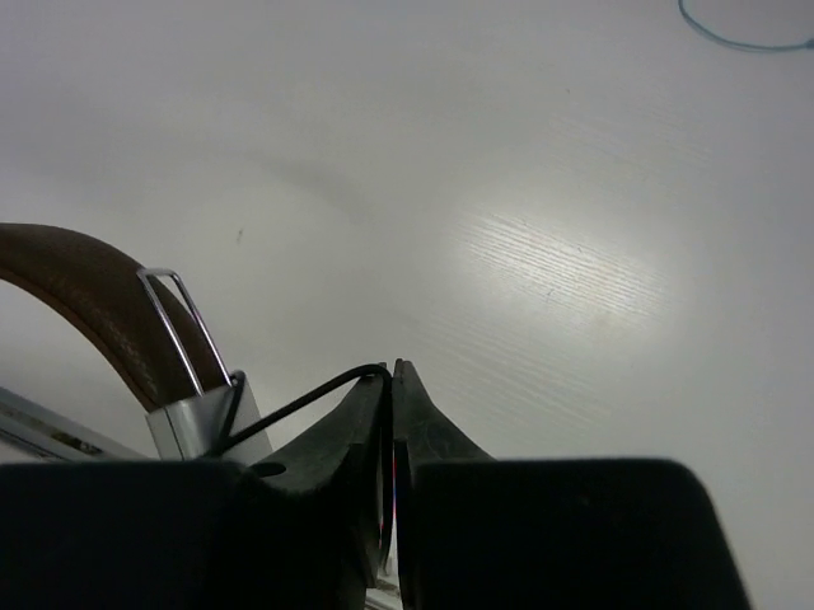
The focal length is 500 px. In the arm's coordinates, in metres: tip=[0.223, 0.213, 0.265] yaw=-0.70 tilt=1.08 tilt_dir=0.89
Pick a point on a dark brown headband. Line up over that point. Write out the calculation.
Dark brown headband: at (74, 272)
Where the gripper would land: (420, 396)
Error right in the picture ≈ -0.079 m
Error up in the picture ≈ 0.025 m
Picture right, in the arm's axes = (cos(yaw), sin(yaw)) = (cos(-0.70), sin(-0.70)) = (0.765, -0.644)
Picture up, in the arm's axes = (-sin(yaw), cos(yaw)) = (0.644, 0.765)
Move = error right × picture right + error up × picture up = -0.079 × (0.765, -0.644) + 0.025 × (0.644, 0.765) = (-0.044, 0.070) m
New position = tip + move = (0.223, 0.213) + (-0.044, 0.070) = (0.179, 0.283) m
Distance to move = √((-0.044)² + 0.070²) = 0.083 m
Lined up before the move (within 0.02 m)? 0.083 ≥ 0.02, so no
